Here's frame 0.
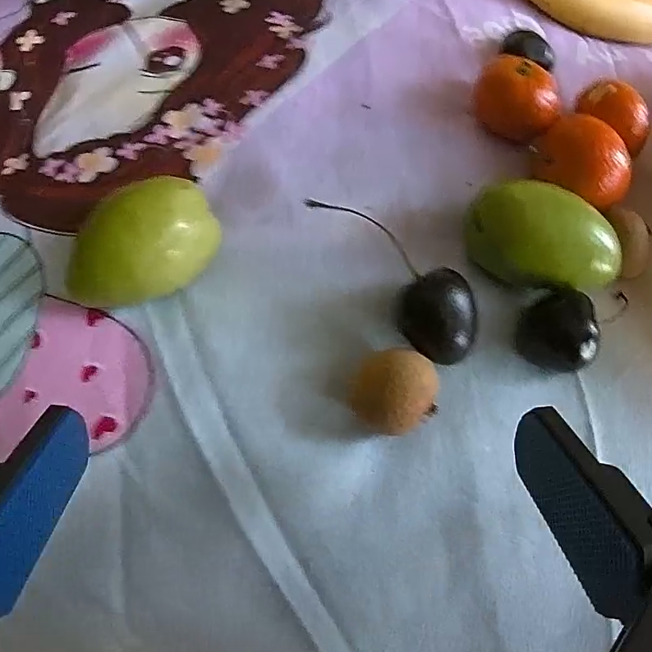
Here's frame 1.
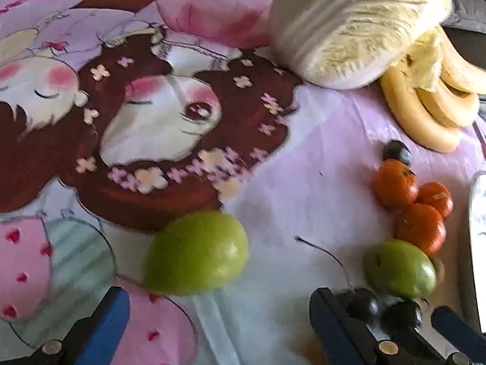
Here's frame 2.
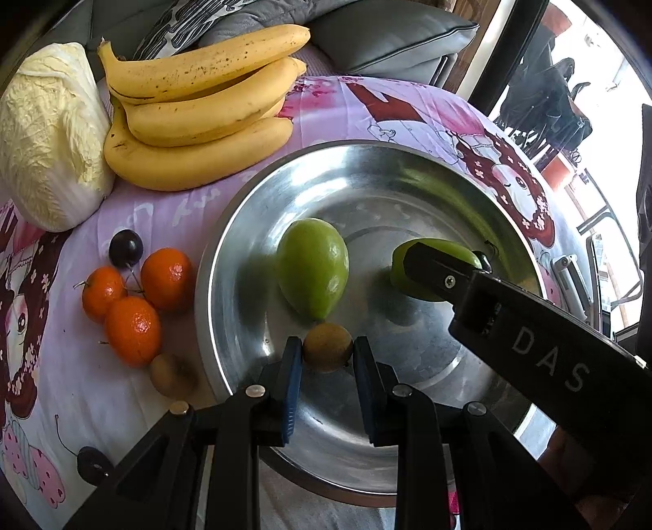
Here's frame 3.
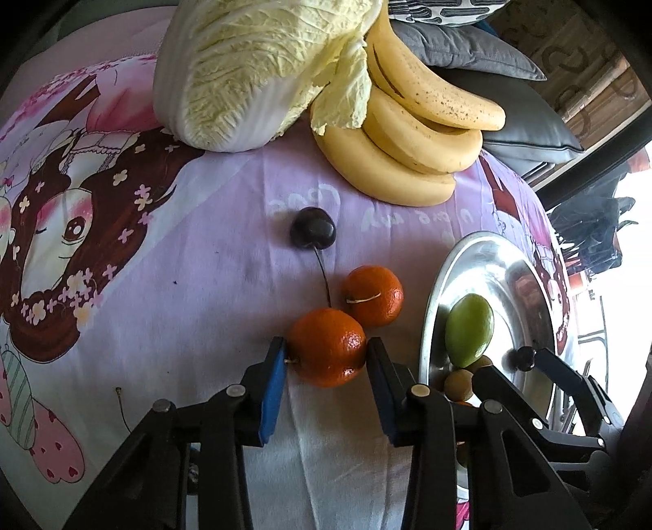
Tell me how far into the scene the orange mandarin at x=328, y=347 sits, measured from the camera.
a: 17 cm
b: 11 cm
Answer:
b
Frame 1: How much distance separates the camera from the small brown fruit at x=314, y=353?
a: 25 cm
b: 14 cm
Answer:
b
